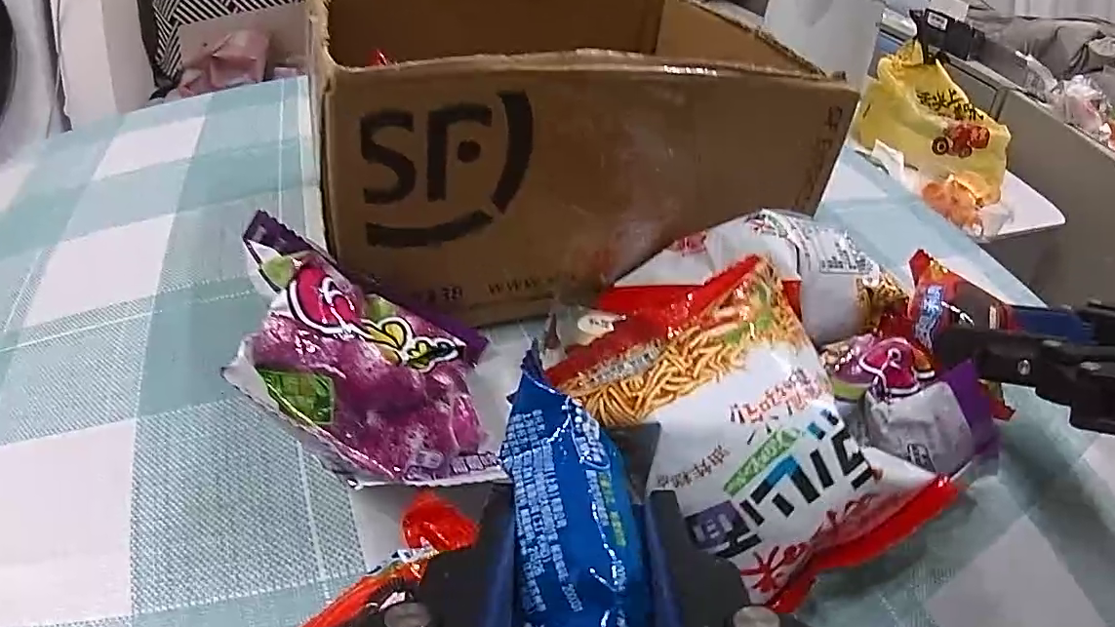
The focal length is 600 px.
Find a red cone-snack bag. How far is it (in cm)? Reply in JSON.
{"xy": [758, 458], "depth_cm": 14.5}
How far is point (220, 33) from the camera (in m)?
1.562
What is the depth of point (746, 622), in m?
0.075
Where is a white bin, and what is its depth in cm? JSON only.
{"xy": [823, 14], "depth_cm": 64.6}
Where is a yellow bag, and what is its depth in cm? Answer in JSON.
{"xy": [916, 110], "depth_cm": 80.2}
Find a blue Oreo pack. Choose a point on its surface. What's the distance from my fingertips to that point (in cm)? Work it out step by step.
Where the fingertips would meet: at (583, 508), depth ≈ 13.1 cm
Blue Oreo pack: at (585, 599), depth ≈ 9.9 cm
Forward = object depth - fingertip depth = 9.9 - 13.1 = -3.2 cm
Right of the fingertips ≈ 0.1 cm
Down from the fingertips ≈ 0.9 cm
Total distance = √(forward² + right² + down²) = √((-3.2)² + 0.1² + 0.9²) = 3.3 cm
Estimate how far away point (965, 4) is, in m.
1.258
